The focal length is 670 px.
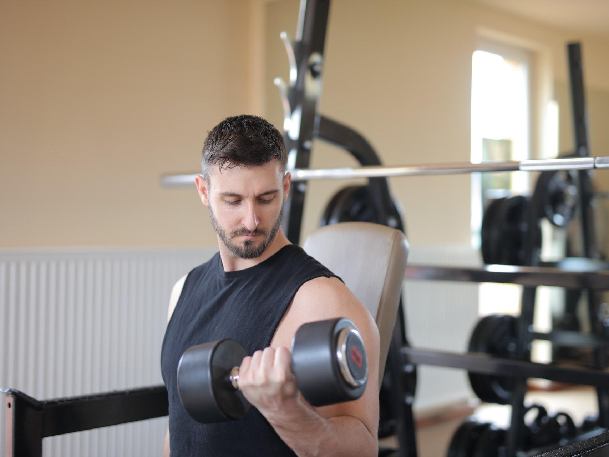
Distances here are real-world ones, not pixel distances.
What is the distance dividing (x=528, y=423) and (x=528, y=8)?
111 inches

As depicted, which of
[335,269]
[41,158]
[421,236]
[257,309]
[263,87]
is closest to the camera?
[257,309]

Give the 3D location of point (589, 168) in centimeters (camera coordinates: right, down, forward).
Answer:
(58, -12, 136)

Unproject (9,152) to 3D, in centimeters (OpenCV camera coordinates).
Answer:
(-106, -27, 242)

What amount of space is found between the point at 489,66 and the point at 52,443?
3.45m

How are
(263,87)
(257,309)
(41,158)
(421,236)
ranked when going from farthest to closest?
(421,236) > (263,87) > (41,158) > (257,309)

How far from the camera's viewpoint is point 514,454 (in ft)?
8.72

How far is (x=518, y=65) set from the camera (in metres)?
4.68

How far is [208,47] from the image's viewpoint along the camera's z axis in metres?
3.01

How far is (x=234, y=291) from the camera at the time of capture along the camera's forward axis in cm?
126

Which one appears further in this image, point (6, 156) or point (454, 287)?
point (454, 287)

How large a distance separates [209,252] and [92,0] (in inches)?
44.2

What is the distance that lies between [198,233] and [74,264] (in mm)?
656

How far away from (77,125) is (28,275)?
0.62 m

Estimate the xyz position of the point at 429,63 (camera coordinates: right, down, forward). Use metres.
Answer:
(0.74, -0.98, 3.95)

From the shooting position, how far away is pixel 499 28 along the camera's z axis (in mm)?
4337

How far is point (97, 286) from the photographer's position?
2.53 m

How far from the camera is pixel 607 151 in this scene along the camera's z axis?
5451mm

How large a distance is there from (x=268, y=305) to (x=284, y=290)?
0.13 ft

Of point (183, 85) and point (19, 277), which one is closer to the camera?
point (19, 277)

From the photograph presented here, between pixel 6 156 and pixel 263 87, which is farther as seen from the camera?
pixel 263 87

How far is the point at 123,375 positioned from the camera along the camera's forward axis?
2.60 meters

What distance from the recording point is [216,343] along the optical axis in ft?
2.89
